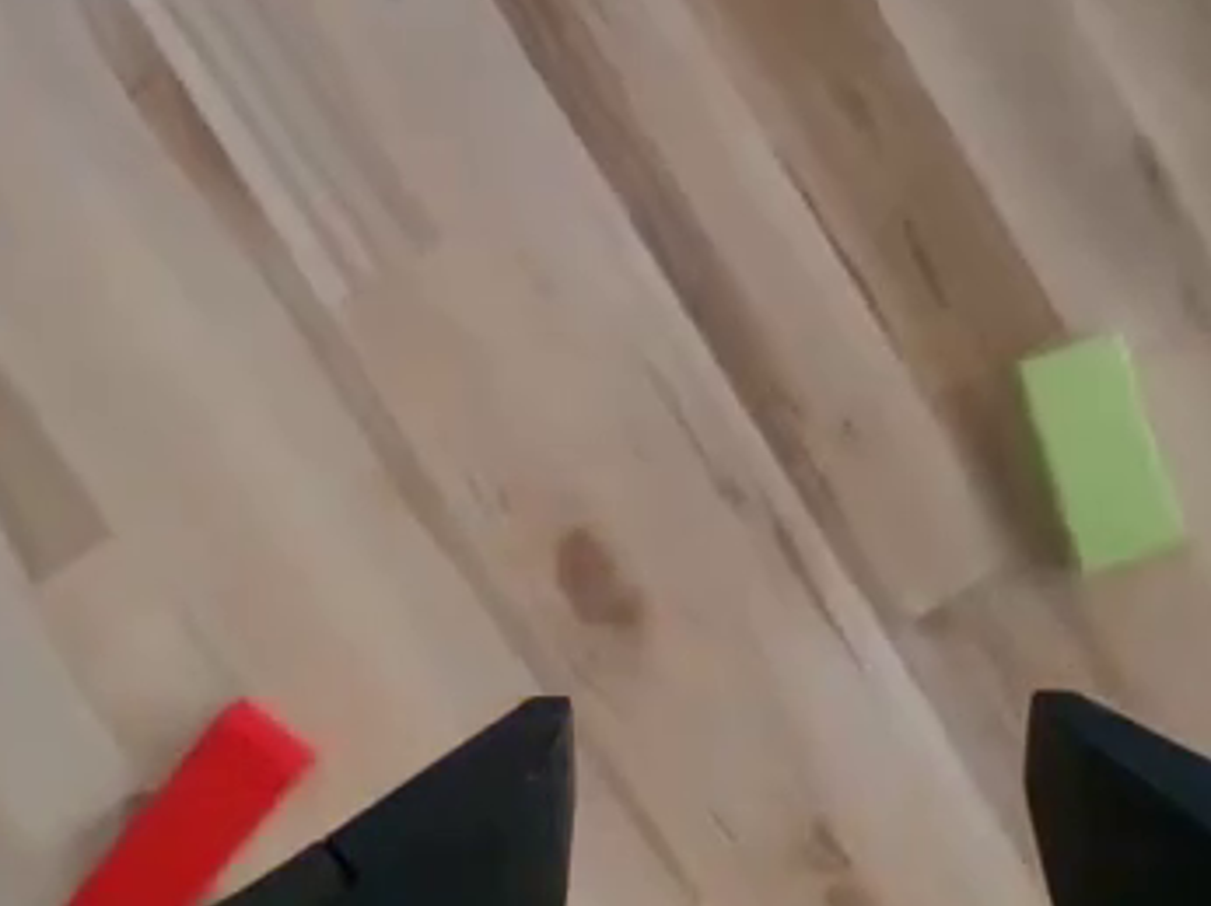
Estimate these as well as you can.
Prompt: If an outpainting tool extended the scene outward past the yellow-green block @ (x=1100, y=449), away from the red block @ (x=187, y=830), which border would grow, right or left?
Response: Right

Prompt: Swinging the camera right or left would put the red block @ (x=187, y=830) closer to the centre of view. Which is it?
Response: Left

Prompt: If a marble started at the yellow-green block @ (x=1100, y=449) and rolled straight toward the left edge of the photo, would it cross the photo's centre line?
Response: Yes

